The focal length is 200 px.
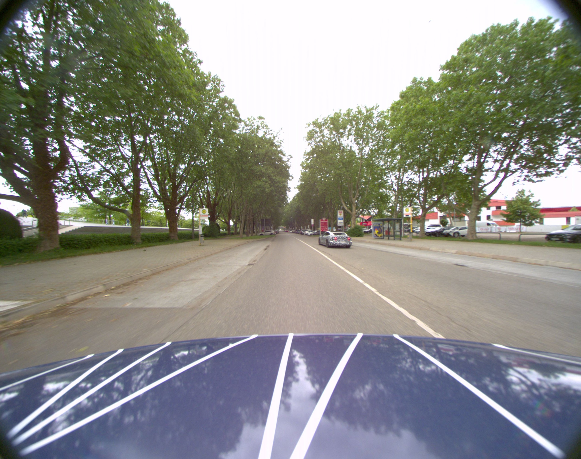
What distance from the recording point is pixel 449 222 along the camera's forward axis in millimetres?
57269

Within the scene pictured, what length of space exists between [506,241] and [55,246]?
3275cm

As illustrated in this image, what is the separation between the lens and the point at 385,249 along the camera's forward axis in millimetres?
15785

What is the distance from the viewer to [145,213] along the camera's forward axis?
2836cm

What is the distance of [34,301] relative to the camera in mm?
4614

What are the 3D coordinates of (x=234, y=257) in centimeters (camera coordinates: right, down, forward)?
(-359, 163, 1289)

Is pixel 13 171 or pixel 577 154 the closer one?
pixel 13 171

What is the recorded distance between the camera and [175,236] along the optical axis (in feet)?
83.7

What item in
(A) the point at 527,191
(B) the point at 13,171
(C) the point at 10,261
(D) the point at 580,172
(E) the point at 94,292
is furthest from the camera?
(A) the point at 527,191

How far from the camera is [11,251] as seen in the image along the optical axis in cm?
1039

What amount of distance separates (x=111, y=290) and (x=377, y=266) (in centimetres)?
893

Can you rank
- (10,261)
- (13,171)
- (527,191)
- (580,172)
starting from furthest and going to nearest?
(527,191)
(580,172)
(13,171)
(10,261)

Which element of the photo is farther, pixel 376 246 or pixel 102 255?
pixel 376 246

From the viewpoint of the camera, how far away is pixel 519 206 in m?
33.1

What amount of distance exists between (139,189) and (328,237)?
1777 cm

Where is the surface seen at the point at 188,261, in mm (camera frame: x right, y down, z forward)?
(-5215, 1499, 10356)

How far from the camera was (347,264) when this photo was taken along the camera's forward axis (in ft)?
29.1

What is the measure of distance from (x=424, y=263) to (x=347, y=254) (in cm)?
396

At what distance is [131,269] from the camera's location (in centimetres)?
823

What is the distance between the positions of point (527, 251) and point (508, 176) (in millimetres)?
13954

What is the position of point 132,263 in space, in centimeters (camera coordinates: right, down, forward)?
(-742, 148, 954)

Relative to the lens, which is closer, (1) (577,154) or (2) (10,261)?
(2) (10,261)

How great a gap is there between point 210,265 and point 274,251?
661 cm
